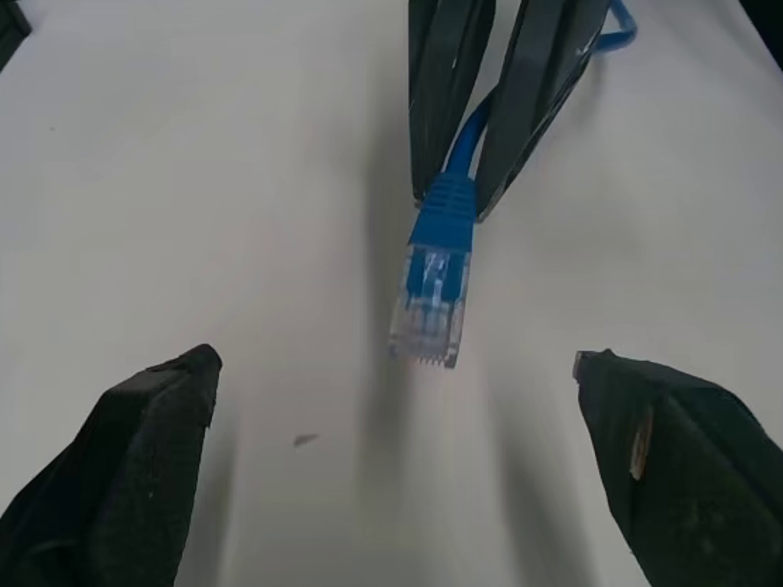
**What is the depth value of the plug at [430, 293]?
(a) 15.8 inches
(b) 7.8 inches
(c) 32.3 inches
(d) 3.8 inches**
d

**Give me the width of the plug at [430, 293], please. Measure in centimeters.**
1.1 centimeters

